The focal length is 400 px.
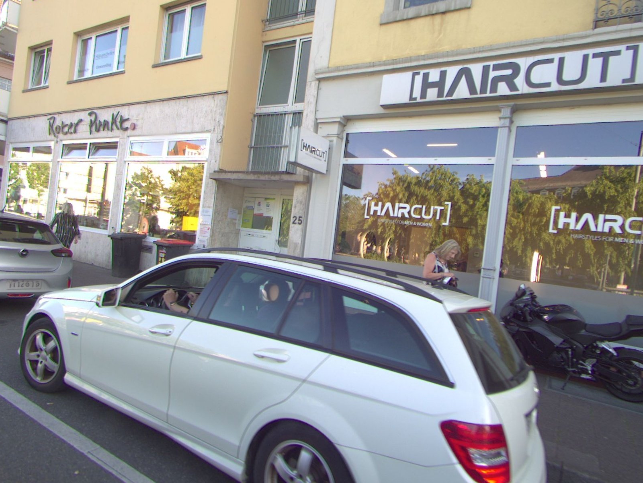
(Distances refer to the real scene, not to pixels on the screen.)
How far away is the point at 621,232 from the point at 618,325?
1.28 meters

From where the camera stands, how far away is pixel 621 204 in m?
9.06

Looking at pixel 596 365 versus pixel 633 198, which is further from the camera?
pixel 633 198

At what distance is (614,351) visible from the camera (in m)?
4.34

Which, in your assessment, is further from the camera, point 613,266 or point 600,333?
point 613,266

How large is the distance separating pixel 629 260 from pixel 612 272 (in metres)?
0.43

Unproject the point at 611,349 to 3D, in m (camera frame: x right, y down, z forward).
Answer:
(3.38, 1.20, 4.40)

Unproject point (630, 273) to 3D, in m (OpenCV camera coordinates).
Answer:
(7.21, 0.71, 8.84)

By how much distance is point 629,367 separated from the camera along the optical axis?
14.3ft

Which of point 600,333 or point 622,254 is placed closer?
point 600,333

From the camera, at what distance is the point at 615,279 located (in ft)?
29.4

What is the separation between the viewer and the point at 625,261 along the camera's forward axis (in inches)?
350

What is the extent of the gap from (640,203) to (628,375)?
638cm

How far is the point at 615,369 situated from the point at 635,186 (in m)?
6.56

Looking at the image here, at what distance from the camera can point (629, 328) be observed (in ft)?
14.1

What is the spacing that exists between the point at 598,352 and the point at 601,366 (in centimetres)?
17

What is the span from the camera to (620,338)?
444cm

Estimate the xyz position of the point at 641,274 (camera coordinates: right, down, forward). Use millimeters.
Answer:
(7390, 729, 8728)

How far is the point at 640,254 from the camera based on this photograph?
8.76m

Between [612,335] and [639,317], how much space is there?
1.16 feet

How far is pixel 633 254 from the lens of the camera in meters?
8.84
